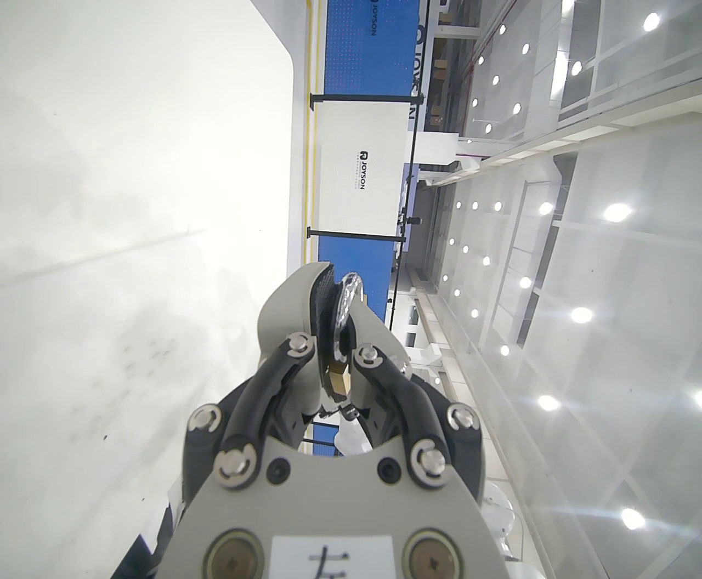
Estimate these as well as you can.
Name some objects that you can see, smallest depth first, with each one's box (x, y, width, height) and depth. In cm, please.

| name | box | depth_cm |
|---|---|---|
| blue partition panel | [318, 0, 101, 320] | 235.0 |
| white partition panel | [317, 101, 92, 135] | 270.1 |
| white ceiling light | [604, 203, 28, 20] | 324.1 |
| white ceiling light | [571, 307, 22, 16] | 377.4 |
| white ceiling light | [537, 395, 24, 16] | 422.5 |

